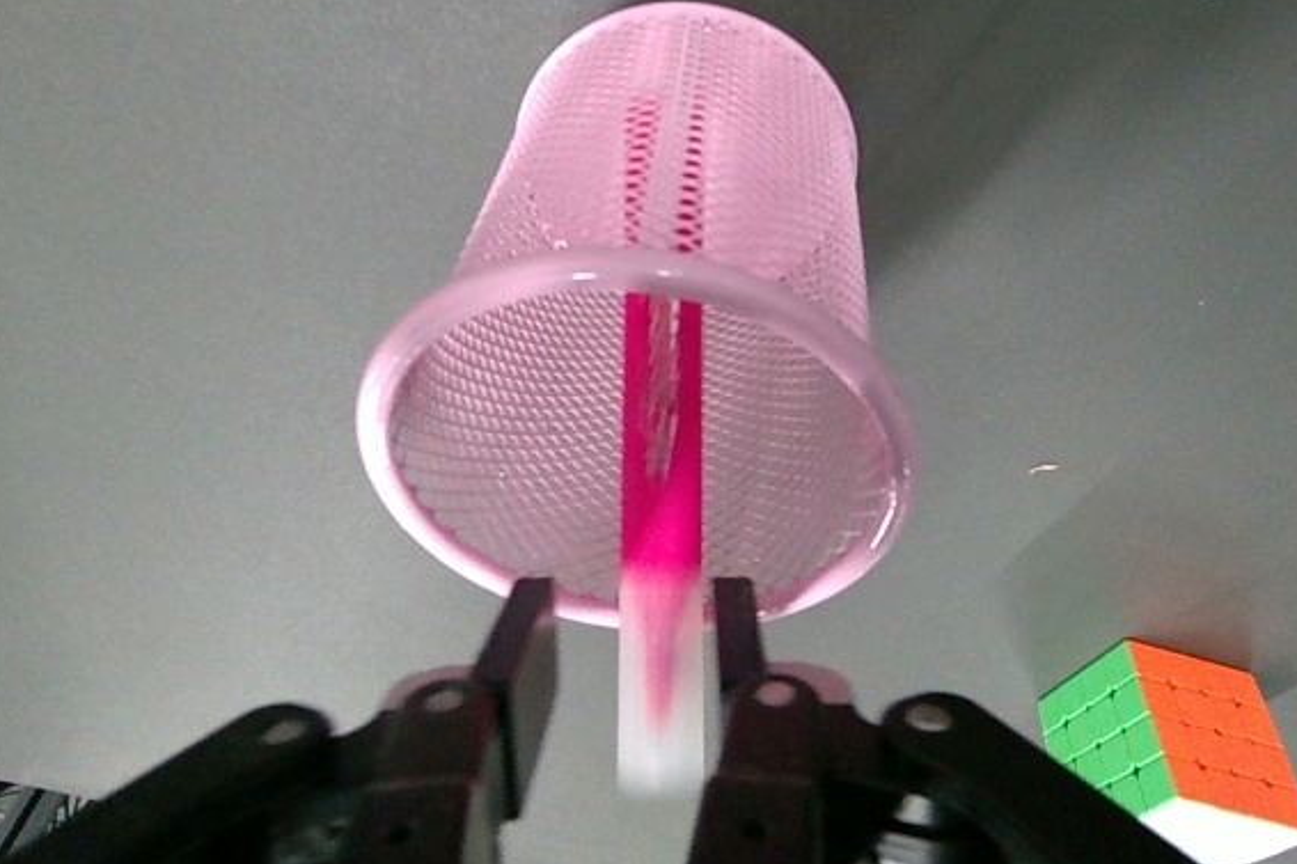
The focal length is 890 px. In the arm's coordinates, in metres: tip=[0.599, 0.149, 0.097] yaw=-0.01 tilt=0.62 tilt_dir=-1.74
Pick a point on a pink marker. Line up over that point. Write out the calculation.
Pink marker: at (656, 461)
Spot straight below the gripper: (634, 668)
Offset right in the picture: about 0.004 m
Offset up in the picture: about 0.042 m
Picture right, in the arm's axes = (cos(yaw), sin(yaw)) = (cos(-0.01), sin(-0.01)) = (1.000, -0.010)
Picture up, in the arm's axes = (-sin(yaw), cos(yaw)) = (0.010, 1.000)
Move = offset right * picture right + offset up * picture up = 0.004 * (1.000, -0.010) + 0.042 * (0.010, 1.000) = (0.004, 0.042) m
New position = tip + move = (0.599, 0.149) + (0.004, 0.042) = (0.603, 0.191) m
Length of the move = sqrt(0.004^2 + 0.042^2) = 0.042 m
Lined up already (within 0.02 m)? 0.042 >= 0.02, so no
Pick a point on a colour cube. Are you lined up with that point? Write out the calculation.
Colour cube: at (1178, 748)
Spot straight below the gripper: (634, 668)
Offset right in the picture: about 0.174 m
Offset up in the picture: about -0.163 m
Picture right, in the arm's axes = (cos(yaw), sin(yaw)) = (cos(-0.01), sin(-0.01)) = (1.000, -0.010)
Picture up, in the arm's axes = (-sin(yaw), cos(yaw)) = (0.010, 1.000)
Move = offset right * picture right + offset up * picture up = 0.174 * (1.000, -0.010) + (-0.163) * (0.010, 1.000) = (0.172, -0.165) m
New position = tip + move = (0.599, 0.149) + (0.172, -0.165) = (0.771, -0.016) m
Length of the move = sqrt(0.172^2 + (-0.165)^2) = 0.238 m
Lined up (within 0.02 m)? 0.238 >= 0.02, so no
